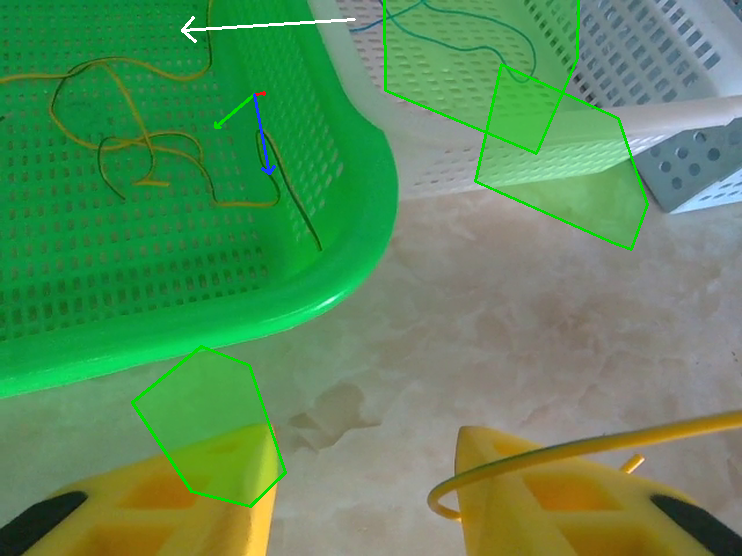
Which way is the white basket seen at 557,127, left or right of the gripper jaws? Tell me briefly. I'd say right.
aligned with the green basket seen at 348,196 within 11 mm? no
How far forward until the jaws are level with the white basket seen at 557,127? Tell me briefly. 143 mm in the pointing direction.
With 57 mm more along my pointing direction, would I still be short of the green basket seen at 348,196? yes
